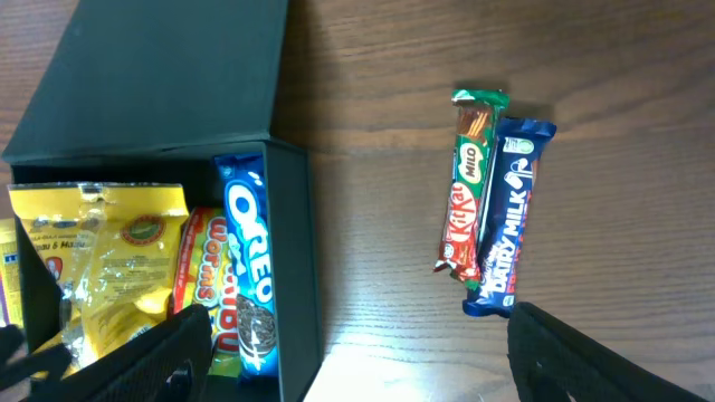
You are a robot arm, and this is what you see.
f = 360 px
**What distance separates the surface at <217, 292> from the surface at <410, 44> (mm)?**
246 mm

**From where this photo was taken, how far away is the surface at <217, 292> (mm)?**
286 mm

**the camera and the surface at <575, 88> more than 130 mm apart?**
yes

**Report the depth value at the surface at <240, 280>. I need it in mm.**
269 mm

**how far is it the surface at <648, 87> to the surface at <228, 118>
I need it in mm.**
287 mm

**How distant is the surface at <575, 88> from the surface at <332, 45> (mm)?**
186 mm

